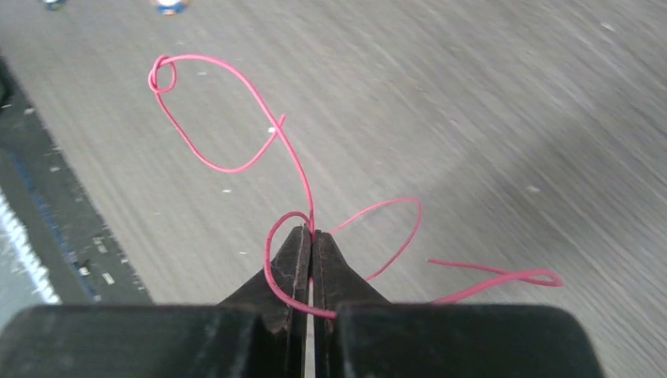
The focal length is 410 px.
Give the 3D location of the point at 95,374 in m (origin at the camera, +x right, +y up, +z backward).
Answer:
(-0.018, -0.014, -0.030)

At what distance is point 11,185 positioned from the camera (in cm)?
42.1

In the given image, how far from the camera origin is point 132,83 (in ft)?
1.14

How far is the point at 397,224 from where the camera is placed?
263 mm

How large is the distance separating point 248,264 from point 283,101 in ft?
0.41

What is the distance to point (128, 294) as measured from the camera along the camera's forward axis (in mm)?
363

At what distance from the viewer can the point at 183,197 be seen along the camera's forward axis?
33.2 cm

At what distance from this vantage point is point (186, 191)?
33.0 cm

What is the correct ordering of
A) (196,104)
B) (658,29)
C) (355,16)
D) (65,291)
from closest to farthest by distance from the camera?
(658,29) < (355,16) < (196,104) < (65,291)

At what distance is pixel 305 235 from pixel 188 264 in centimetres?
23.3

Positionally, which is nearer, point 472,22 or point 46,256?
point 472,22

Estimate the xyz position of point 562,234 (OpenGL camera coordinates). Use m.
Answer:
(0.127, -0.026, -0.227)

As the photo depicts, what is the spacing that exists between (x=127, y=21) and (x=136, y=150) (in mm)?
113

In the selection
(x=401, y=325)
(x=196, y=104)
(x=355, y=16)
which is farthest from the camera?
(x=196, y=104)

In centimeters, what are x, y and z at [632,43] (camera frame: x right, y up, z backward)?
(15.2, 7.4, -21.1)

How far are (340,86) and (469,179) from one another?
103 mm

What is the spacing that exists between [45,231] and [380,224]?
0.35 m

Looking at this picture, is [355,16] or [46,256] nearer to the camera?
[355,16]

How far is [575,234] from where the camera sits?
0.738ft

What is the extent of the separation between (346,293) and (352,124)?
0.20m

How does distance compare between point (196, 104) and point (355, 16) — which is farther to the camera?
point (196, 104)

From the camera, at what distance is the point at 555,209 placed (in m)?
0.23

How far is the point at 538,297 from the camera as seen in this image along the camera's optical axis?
23.6 cm
